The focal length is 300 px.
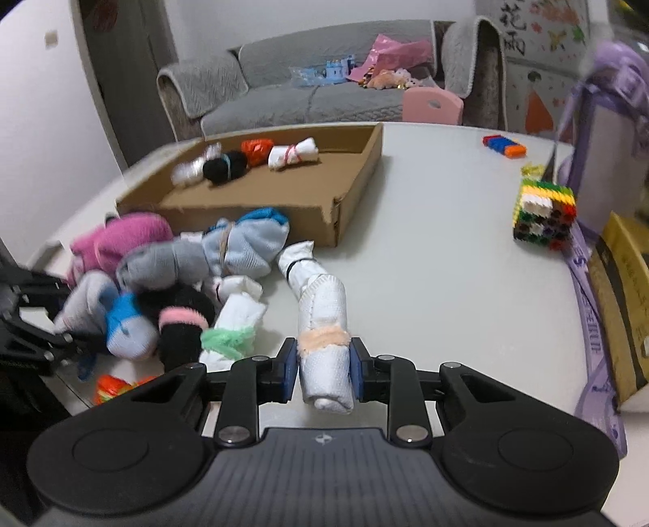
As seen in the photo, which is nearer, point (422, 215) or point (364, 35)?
point (422, 215)

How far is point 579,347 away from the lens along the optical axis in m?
0.149

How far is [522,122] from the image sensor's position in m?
0.990

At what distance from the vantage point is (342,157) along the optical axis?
39.9cm

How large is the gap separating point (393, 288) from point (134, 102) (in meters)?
2.560

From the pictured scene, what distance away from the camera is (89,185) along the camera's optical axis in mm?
1201

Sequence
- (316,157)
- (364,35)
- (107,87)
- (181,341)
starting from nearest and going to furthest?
(181,341)
(316,157)
(364,35)
(107,87)

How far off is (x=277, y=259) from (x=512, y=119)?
132.7 cm

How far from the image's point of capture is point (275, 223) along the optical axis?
229mm

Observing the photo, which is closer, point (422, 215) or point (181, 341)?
point (181, 341)

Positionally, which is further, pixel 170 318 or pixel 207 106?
pixel 207 106

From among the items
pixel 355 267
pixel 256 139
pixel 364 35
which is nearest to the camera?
pixel 355 267

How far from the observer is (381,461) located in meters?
0.045

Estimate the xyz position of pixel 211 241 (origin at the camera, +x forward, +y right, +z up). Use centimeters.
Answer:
(21.9, -8.6, 2.7)

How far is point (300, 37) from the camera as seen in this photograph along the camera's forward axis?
1.308 m

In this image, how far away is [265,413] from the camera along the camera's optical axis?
0.533 feet

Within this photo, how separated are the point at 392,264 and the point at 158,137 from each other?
8.065 feet

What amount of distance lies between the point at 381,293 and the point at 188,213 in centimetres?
21.1

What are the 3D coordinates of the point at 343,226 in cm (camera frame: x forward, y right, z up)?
(26.2, 1.6, 4.4)

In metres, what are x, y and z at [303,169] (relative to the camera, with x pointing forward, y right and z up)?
(0.388, -0.028, 0.144)

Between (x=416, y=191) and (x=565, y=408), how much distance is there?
0.850 feet

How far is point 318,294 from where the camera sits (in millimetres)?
159

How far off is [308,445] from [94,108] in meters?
1.894
